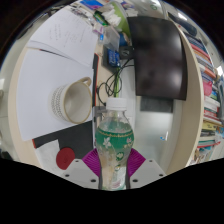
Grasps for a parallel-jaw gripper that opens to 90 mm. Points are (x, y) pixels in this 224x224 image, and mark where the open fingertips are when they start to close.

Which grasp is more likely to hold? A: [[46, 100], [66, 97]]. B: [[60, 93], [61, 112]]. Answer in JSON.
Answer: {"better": "A", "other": "too_narrow"}

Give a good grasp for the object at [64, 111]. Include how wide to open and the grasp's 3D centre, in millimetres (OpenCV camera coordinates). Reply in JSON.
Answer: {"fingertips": [[61, 81], [62, 125]], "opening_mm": 90, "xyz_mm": [-103, -17, 152]}

